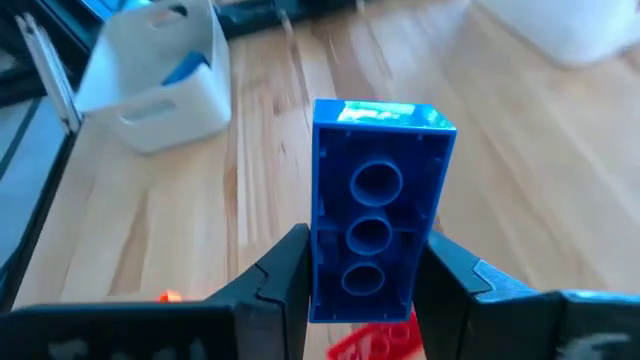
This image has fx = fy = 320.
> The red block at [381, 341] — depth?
The image puts the red block at [381, 341] at a depth of 8.3 inches.
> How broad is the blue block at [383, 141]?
Width-wise, the blue block at [383, 141] comes in at 1.2 inches.
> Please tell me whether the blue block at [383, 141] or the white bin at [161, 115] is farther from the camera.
When the blue block at [383, 141] and the white bin at [161, 115] are compared by camera distance, the farther is the white bin.
